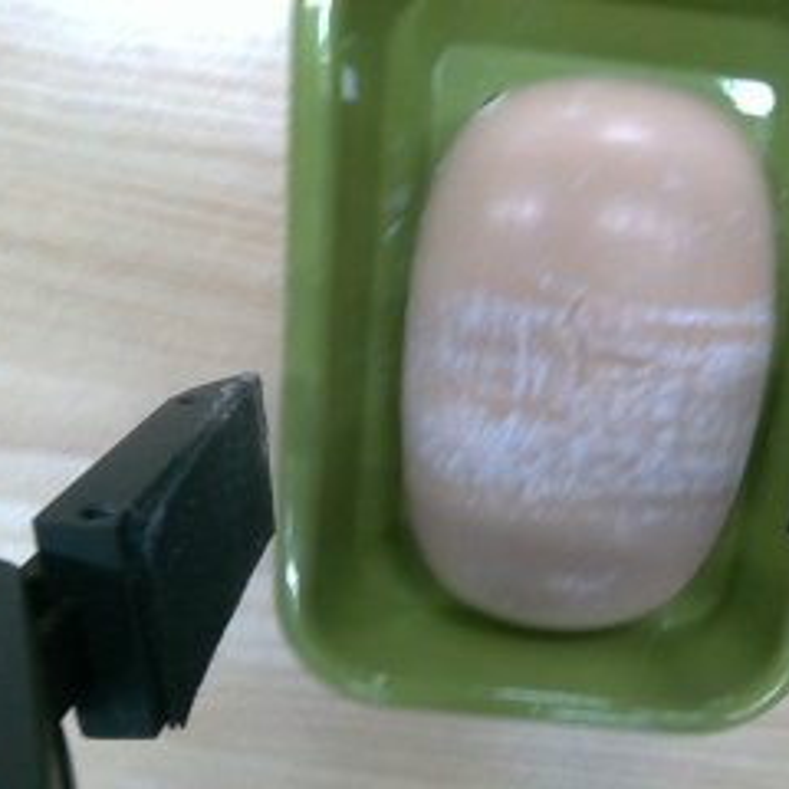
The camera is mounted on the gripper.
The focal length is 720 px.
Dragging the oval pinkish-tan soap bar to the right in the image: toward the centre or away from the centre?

away from the centre

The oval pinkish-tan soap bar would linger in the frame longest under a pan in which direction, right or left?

right

